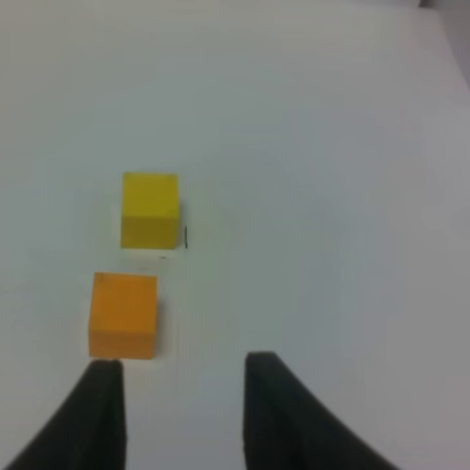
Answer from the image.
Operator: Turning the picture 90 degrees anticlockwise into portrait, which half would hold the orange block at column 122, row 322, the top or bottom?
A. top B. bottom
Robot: B.
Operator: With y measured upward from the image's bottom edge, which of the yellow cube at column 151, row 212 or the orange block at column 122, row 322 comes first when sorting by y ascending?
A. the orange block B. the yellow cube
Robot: A.
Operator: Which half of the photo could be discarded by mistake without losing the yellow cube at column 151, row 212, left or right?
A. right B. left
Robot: A.
